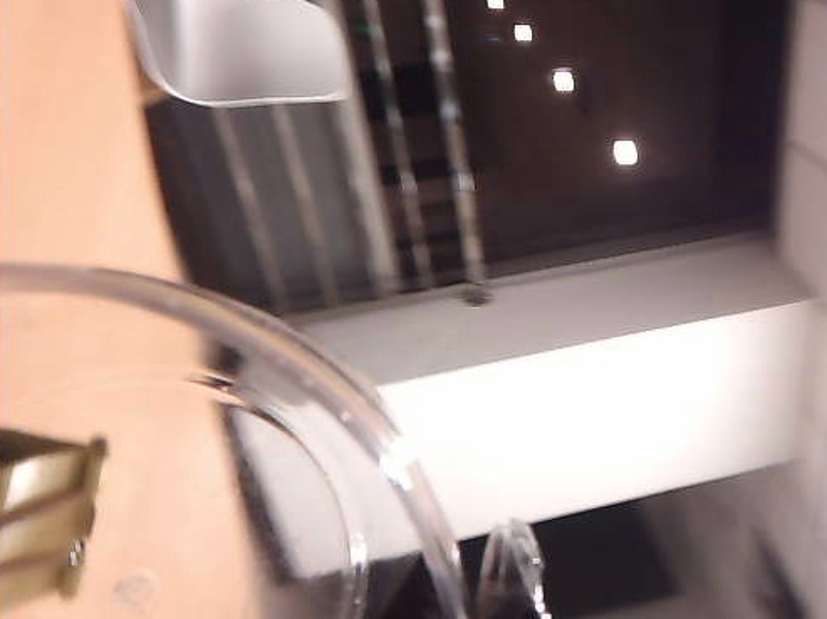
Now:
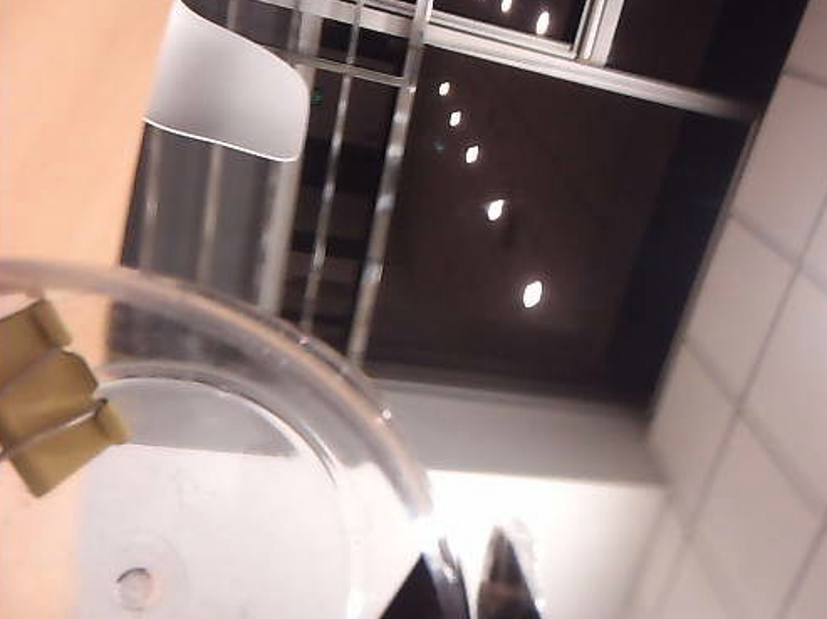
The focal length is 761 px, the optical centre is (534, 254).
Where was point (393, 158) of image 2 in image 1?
[441, 63]
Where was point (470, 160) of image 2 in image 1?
[522, 39]
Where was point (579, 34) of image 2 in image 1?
out of view
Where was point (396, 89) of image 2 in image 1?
out of view
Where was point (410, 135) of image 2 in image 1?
[452, 34]
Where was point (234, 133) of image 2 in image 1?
[279, 85]
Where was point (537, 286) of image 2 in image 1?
[628, 141]
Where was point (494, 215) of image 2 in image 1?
[564, 86]
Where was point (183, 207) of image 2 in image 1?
[270, 175]
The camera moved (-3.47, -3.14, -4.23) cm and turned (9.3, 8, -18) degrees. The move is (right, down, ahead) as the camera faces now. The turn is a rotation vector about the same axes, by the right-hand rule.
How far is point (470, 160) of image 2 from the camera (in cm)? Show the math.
In image 1: (522, 39)
Lens distortion: small
Without the rotation = (522, 39) rotated by (-9.3, -8, 18) degrees = (465, 155)
Disparity in x = 465 - 470 = -5 px, too small to triangulate
Estimated depth ≈ 318.5 cm
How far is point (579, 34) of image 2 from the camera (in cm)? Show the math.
In image 1: out of view, so can't triangulate
Estimated depth ≈ 310.3 cm
